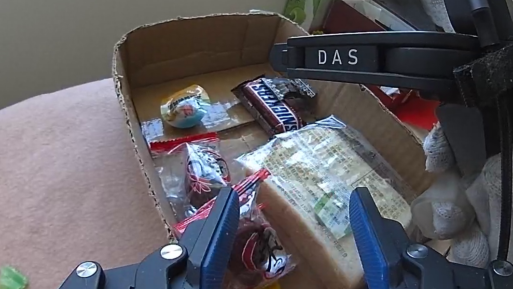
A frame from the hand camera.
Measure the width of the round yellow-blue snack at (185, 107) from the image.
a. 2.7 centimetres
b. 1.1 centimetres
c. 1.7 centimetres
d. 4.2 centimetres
d.

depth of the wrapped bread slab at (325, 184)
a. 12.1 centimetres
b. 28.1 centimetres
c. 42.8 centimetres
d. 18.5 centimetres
d.

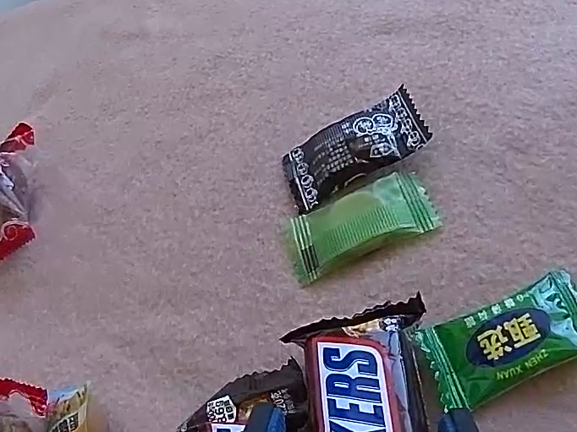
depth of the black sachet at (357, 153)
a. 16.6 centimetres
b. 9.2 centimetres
a.

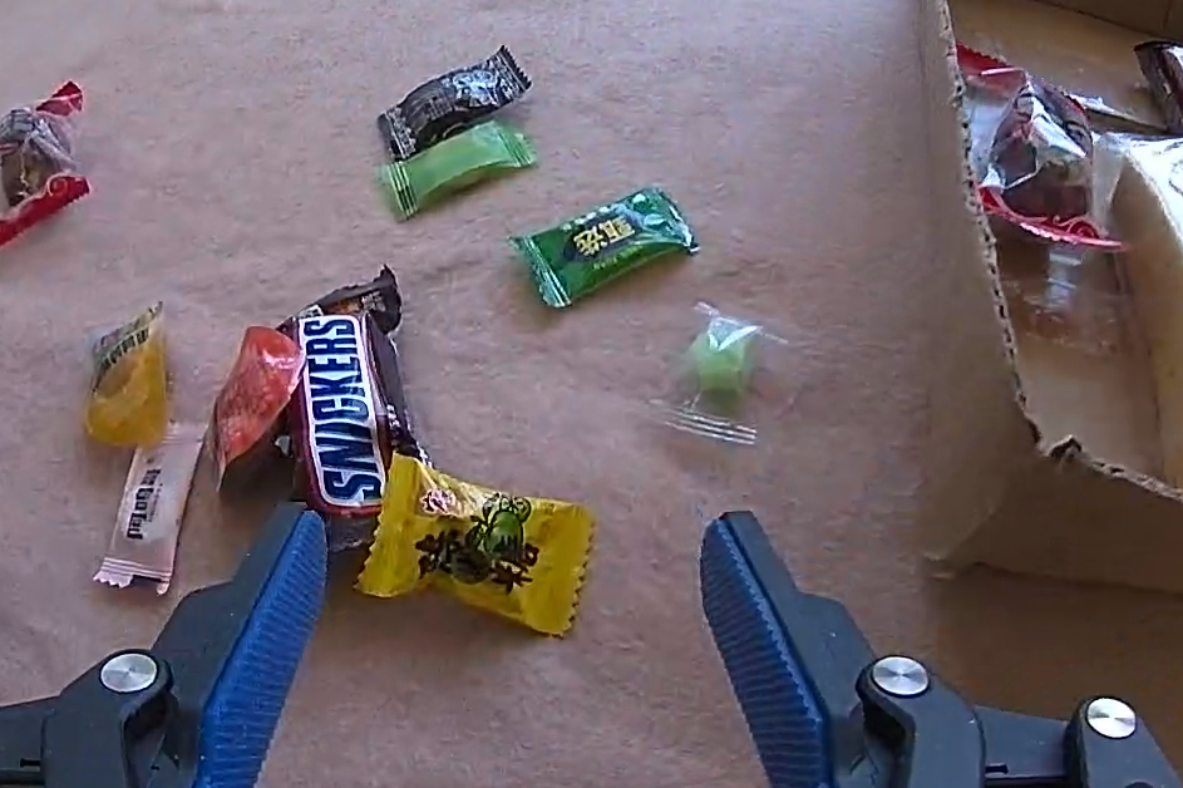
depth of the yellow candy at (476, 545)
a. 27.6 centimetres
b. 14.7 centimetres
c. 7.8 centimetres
b.

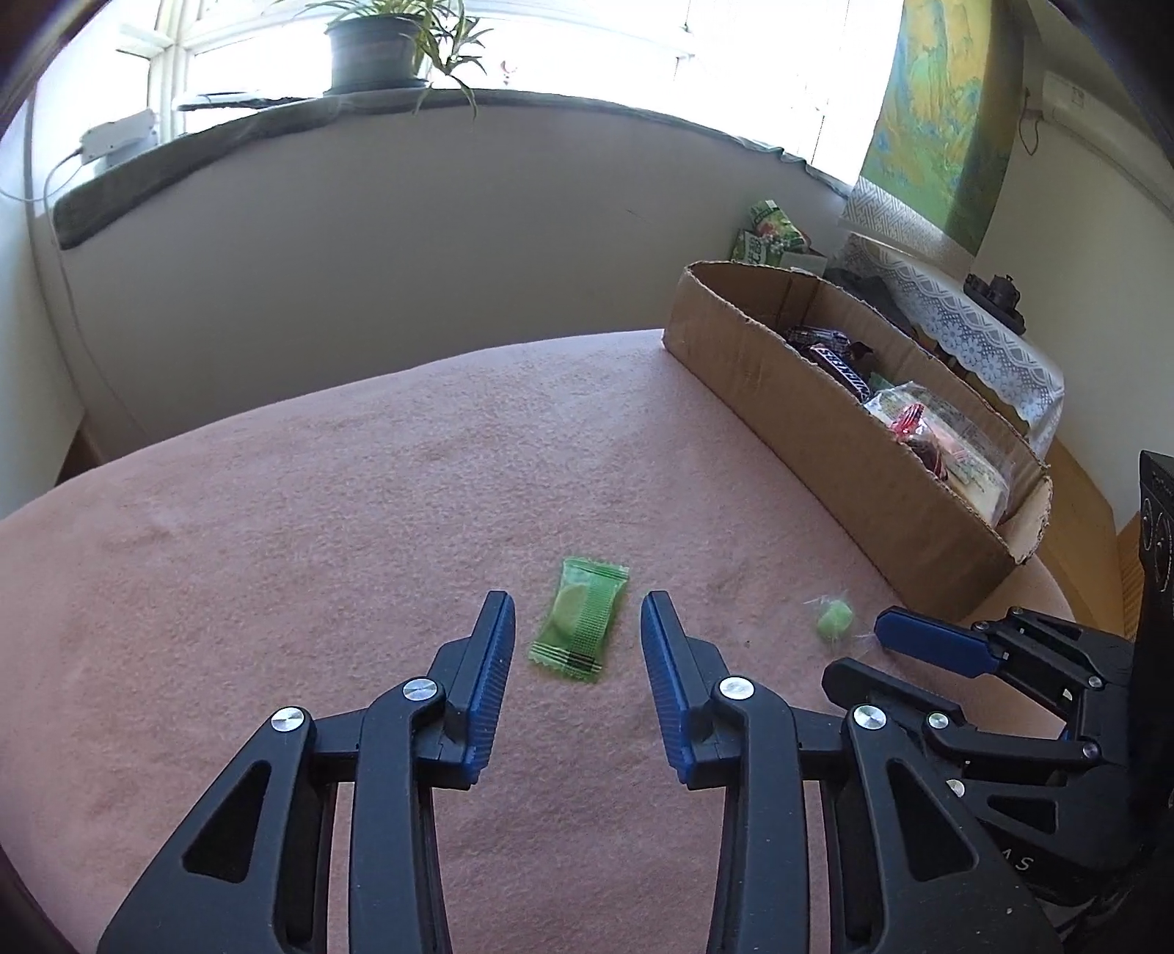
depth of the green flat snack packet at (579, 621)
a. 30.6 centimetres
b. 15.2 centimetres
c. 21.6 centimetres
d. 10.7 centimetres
b.

